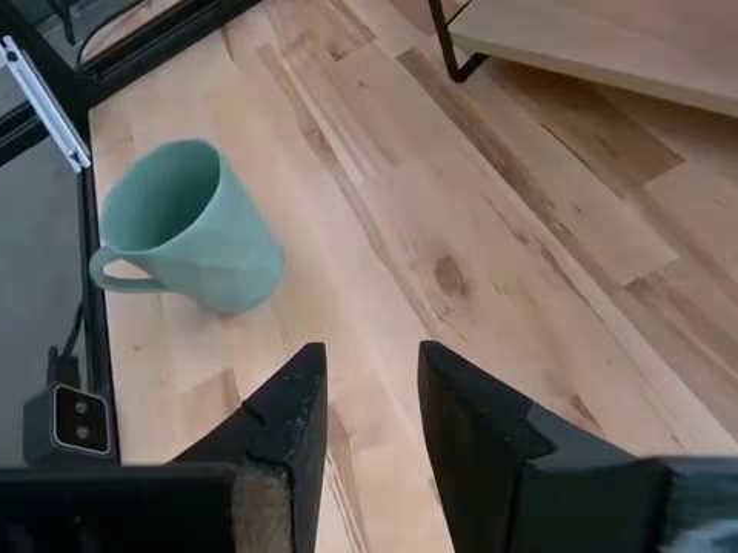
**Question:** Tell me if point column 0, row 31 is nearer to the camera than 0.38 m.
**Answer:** no

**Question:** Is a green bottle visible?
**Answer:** no

